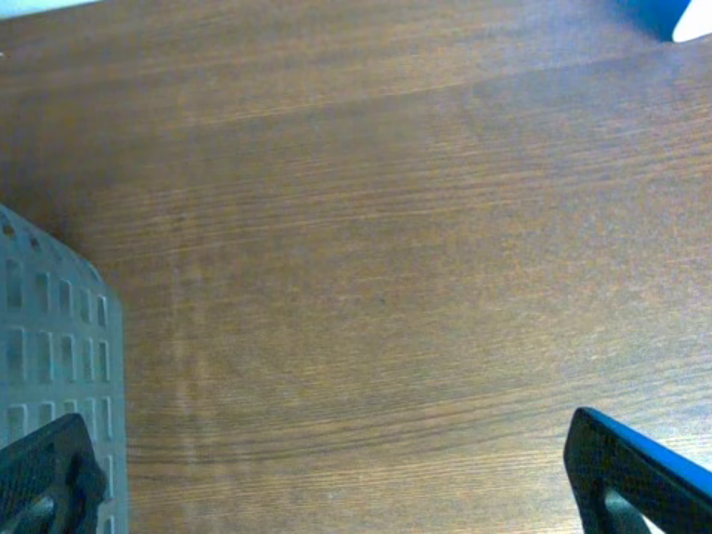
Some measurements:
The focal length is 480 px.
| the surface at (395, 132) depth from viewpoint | 39.3 centimetres |
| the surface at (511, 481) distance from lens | 32.9 centimetres |
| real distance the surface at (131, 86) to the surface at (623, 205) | 42.1 centimetres |
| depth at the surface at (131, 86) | 42.1 centimetres |
